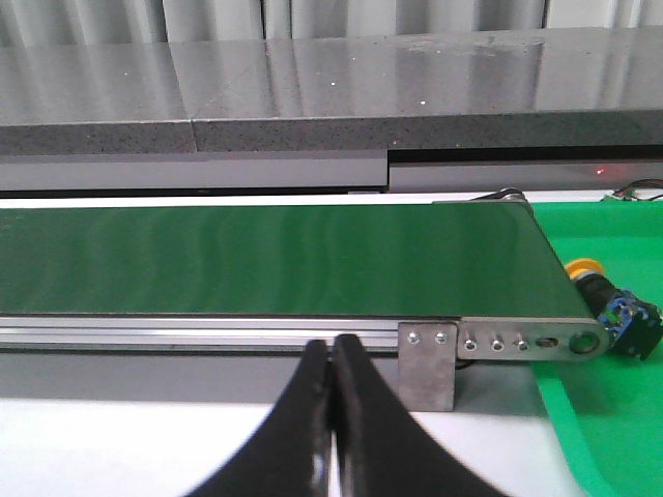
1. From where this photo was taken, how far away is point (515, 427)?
30.9 cm
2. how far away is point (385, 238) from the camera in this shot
37.5 cm
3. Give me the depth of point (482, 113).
55.0 cm
